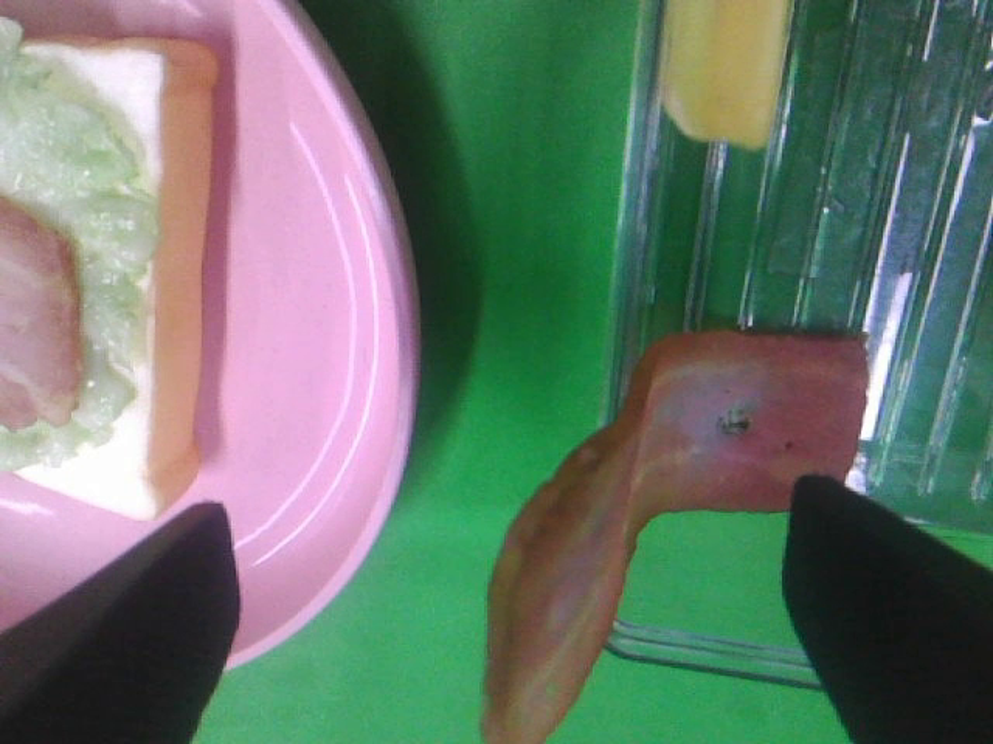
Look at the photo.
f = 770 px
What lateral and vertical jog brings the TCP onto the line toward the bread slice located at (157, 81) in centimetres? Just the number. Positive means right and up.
-6.3, 6.6
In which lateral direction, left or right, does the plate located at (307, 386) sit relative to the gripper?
left
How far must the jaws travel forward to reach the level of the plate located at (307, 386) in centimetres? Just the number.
7.4
